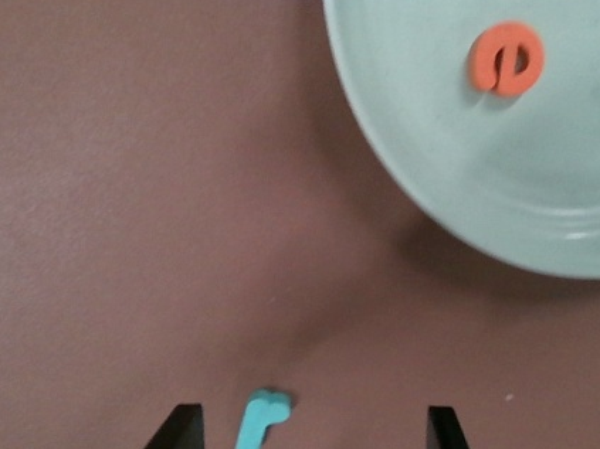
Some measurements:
In this image, the depth of the surface at column 2, row 159 is roughly 19.6 centimeters.
Seen from the camera, the surface at column 399, row 292 lies at a depth of 20.8 centimeters.
In the real scene, the surface at column 390, row 303 and the surface at column 579, row 126 are separated by 9.8 centimeters, point to point.
By my estimate, the surface at column 321, row 129 is 19.8 centimeters from the camera.
The segment joining the surface at column 2, row 159 and the surface at column 321, row 129 has a length of 10.9 centimeters.
Measured in 3D, the distance from the surface at column 254, row 211 to the surface at column 399, row 292 is 6.3 centimeters.
The surface at column 515, row 271 sits 20.9 centimeters from the camera.
The camera is separated from the surface at column 254, row 211 by 20.2 centimeters.
